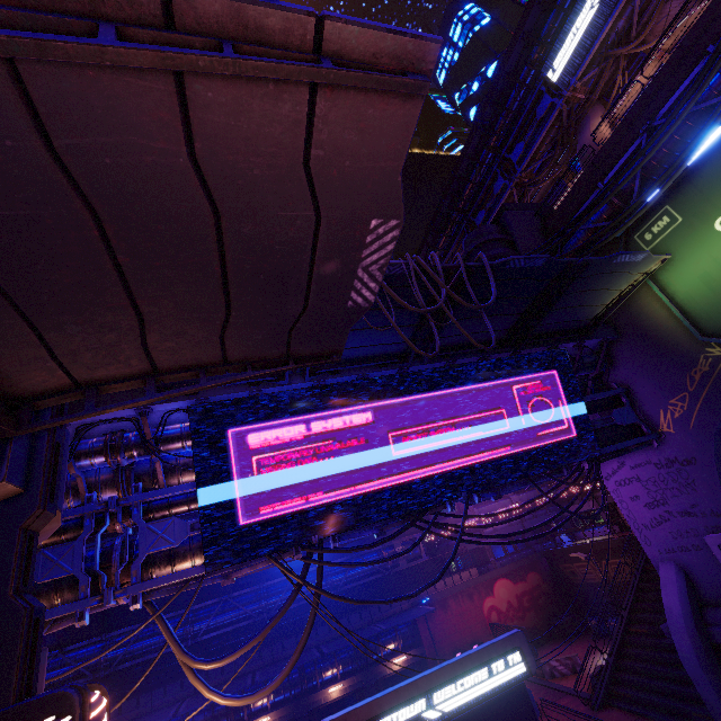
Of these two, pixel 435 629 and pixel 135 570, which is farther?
pixel 435 629

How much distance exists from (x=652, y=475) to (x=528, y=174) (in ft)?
112

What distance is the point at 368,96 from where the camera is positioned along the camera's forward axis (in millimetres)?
2607

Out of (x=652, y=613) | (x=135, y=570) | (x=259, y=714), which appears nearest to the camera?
(x=135, y=570)

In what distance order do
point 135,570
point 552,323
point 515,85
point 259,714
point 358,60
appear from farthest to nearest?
point 515,85, point 259,714, point 552,323, point 135,570, point 358,60

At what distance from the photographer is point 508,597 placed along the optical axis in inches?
1233

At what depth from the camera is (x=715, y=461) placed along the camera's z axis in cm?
1360

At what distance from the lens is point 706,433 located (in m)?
13.7

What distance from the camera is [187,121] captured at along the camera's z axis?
2.47m

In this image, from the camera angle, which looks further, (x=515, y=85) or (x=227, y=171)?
(x=515, y=85)

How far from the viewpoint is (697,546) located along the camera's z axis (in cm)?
1449

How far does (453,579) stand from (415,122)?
118 feet

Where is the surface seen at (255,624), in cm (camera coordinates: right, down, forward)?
(-780, 1957, 2670)

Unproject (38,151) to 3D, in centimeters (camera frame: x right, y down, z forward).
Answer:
(-209, -136, 235)

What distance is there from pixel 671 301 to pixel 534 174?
31.5 m

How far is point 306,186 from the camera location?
10.1 feet

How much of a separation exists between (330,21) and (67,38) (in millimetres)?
1422

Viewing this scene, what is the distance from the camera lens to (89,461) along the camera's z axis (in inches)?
394

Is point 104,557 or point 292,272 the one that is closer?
point 292,272

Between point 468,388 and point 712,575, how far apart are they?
1250cm

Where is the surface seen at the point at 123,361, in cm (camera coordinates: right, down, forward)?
(-283, 1, 430)

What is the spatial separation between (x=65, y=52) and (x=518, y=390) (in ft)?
46.2

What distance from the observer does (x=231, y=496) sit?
9797 mm
